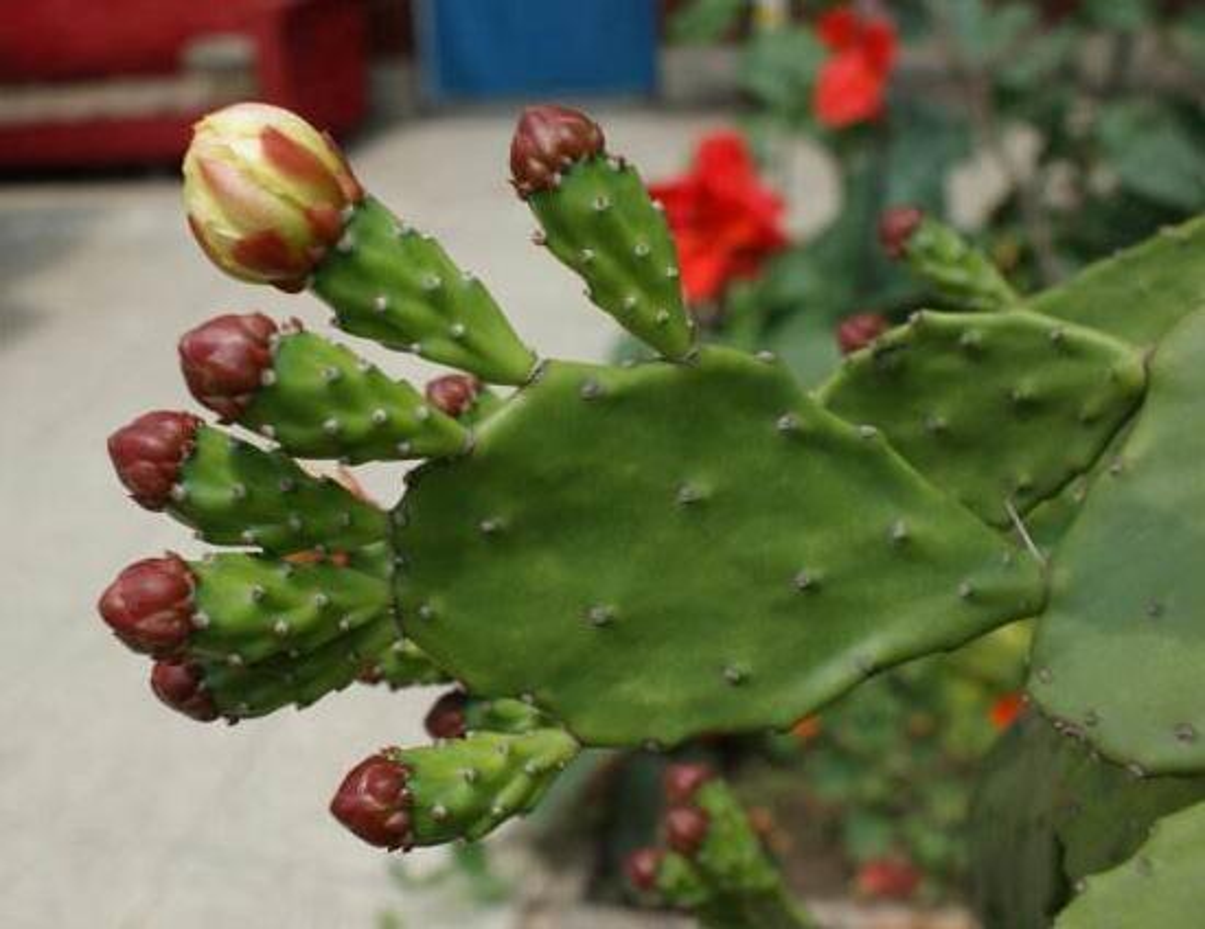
### What's the actual width across the red object in background at [721, 218]?
A. 4.4cm
B. 6.4cm
B. 6.4cm

### Please estimate the real-world length of the green cactus pad at [689, 555], taking its longest visible dimension.
A. 16.0cm
B. 9.5cm
C. 5.7cm
D. 3.4cm
A. 16.0cm

### What does the red object in background at [721, 218] measure lengthwise?
A. 14.0cm
B. 9.3cm
C. 6.1cm
D. 4.0cm
B. 9.3cm

### How far off is the red object in background at [721, 218] from whoever took this picture?
A. 45.4cm
B. 304.8cm
C. 161.5cm
D. 85.6cm
C. 161.5cm

### Work out whether the green cactus pad at [689, 555] or the opening cactus flower at [266, 193] is the more distant one.
A. the opening cactus flower
B. the green cactus pad
B. the green cactus pad

### Measure the width of the red flower bud at [226, 360] from the image. In cm, please.
2.2cm.

